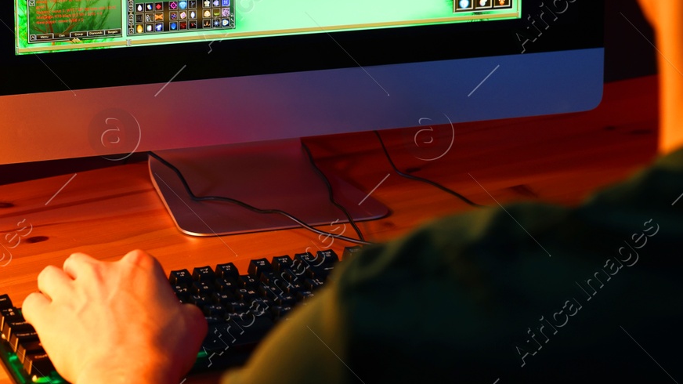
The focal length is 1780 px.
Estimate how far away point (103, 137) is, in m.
1.445
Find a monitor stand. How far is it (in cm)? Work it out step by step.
Location: (255, 188)
Opposite edges: (149, 178), (388, 208)
Span in pixels = √((388 − 149)² + (208 − 178)²) = 241 px
True span ≈ 20.7 cm
Depth = focal length × true span ÷ span in pixels = 1780 × 20.7 ÷ 241 = 152.9 cm
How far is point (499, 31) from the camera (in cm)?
154.4
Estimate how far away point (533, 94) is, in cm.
156.1
